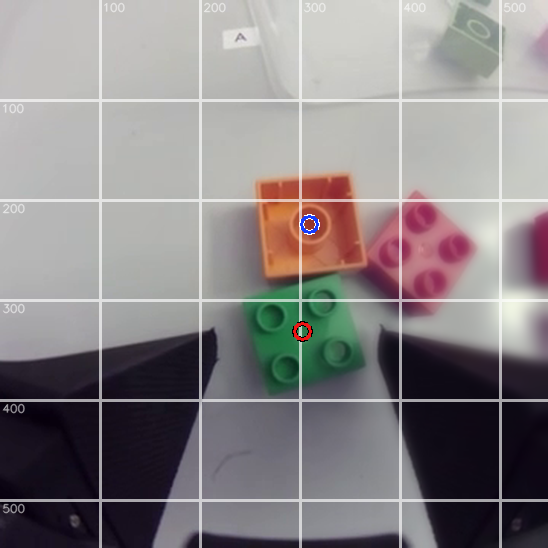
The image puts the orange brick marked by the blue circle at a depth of 11.2 centimetres.
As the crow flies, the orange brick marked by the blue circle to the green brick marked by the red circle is 3.4 centimetres.
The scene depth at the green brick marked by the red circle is 10.2 centimetres.
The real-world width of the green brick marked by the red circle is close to 3.2 centimetres.
